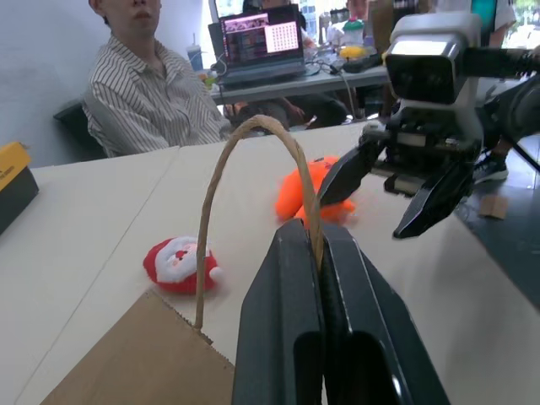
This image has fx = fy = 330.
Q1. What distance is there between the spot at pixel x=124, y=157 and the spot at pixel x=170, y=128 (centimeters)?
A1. 17.0 centimeters

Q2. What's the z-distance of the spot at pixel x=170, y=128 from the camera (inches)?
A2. 37.0 inches

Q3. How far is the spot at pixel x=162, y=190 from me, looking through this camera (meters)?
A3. 0.578 meters

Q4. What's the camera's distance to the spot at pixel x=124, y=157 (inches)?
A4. 32.5 inches

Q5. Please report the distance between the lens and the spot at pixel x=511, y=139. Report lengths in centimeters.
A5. 27.9 centimeters

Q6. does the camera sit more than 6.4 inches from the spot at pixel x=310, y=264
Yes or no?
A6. No

